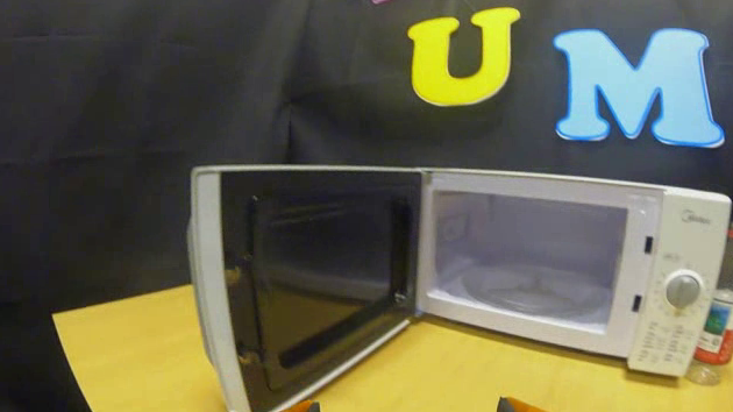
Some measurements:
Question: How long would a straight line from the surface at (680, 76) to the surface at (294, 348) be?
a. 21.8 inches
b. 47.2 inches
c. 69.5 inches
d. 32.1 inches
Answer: d

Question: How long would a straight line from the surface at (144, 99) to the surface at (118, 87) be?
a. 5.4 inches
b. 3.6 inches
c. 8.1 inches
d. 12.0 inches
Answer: b

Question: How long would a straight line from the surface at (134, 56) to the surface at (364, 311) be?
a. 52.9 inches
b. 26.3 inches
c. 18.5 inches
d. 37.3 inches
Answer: d

